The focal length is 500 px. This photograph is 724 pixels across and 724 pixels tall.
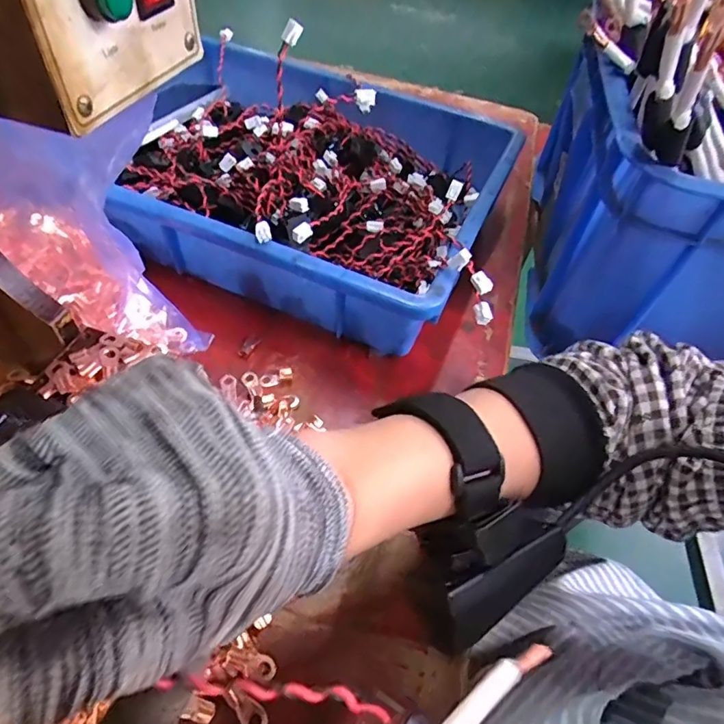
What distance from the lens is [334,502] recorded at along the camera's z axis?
0.534 ft

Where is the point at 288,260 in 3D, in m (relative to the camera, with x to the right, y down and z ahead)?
(-0.050, -0.070, 0.342)

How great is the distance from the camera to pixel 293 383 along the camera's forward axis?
372mm

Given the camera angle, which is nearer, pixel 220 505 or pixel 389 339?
pixel 220 505

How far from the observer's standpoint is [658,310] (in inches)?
14.85

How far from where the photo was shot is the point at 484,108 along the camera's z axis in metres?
0.72

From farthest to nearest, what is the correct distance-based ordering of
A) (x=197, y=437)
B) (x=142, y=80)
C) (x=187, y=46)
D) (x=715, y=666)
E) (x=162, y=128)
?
(x=162, y=128) > (x=715, y=666) > (x=187, y=46) > (x=142, y=80) > (x=197, y=437)

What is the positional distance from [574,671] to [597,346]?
233 millimetres

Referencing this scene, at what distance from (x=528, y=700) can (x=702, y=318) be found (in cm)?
29.7

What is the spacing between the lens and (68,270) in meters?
0.36

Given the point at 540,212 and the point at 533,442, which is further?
the point at 540,212

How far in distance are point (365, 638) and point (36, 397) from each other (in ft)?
0.72

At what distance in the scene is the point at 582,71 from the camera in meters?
0.50

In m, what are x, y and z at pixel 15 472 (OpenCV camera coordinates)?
(-0.078, 0.025, 0.112)

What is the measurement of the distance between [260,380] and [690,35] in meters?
0.34

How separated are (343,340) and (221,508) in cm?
29.8

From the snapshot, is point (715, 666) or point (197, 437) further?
point (715, 666)

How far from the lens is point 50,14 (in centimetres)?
17.8

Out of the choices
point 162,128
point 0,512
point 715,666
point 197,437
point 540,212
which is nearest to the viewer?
point 0,512

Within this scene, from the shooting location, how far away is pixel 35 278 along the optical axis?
343 mm

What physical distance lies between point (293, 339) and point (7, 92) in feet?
0.77

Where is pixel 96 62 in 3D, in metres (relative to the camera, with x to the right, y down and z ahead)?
(-0.108, -0.122, 0.204)

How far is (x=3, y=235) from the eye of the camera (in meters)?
0.35
